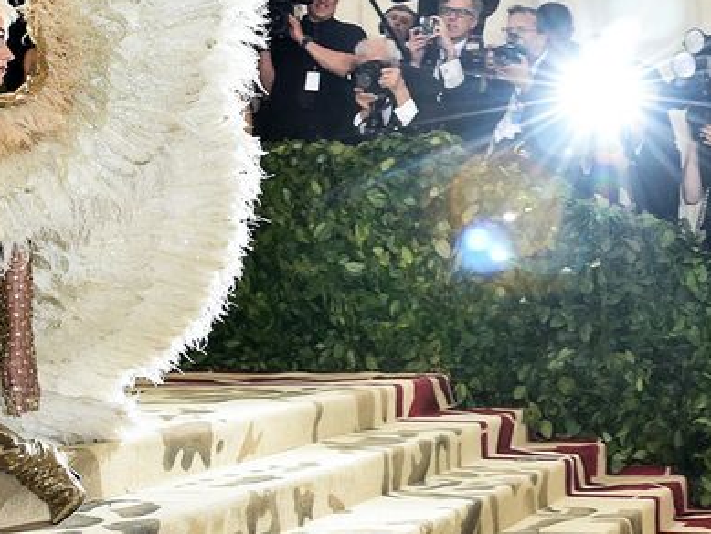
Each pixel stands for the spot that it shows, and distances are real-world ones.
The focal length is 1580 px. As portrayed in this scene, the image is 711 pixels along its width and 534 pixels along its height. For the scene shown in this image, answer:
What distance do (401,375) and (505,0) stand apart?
4.49 meters

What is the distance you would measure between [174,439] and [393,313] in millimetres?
2399

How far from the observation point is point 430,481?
5.22m

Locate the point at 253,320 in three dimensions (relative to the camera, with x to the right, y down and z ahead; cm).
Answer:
(-42, 22, 674)

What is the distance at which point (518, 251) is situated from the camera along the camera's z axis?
6362 millimetres

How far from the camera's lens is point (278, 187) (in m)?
6.67

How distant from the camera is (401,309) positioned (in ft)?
21.5

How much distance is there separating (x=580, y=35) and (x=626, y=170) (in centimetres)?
288

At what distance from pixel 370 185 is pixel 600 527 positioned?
2.06 meters

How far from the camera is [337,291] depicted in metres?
6.60

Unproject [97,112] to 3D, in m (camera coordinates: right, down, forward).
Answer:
(-0.58, -0.36, 3.70)

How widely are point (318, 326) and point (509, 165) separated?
1.05 metres

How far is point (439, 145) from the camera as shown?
658 centimetres

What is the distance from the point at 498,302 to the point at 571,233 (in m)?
0.41

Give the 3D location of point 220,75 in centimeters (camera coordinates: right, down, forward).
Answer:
(-31, -45, 377)

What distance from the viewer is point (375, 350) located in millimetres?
6574

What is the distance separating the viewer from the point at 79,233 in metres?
3.77

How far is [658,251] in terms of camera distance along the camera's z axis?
617cm
